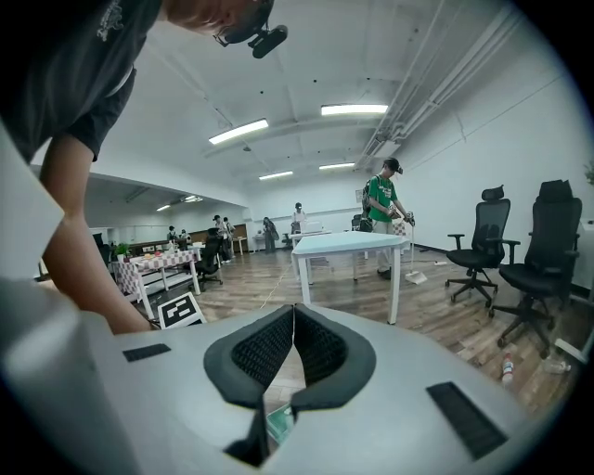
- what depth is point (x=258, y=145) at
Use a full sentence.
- The image puts point (x=258, y=145) at a depth of 3.49 m.
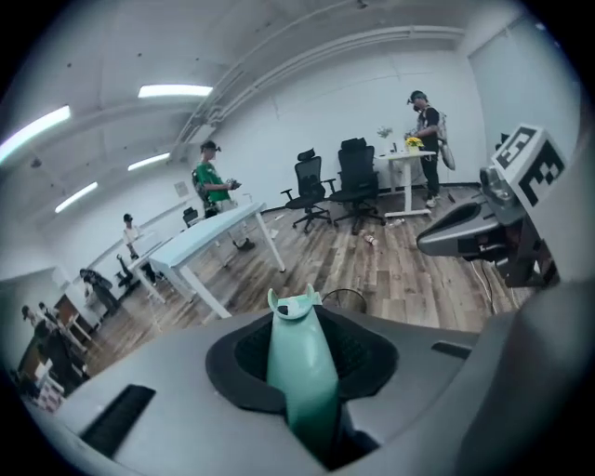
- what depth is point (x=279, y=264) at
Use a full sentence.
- The image puts point (x=279, y=264) at a depth of 1.39 m.
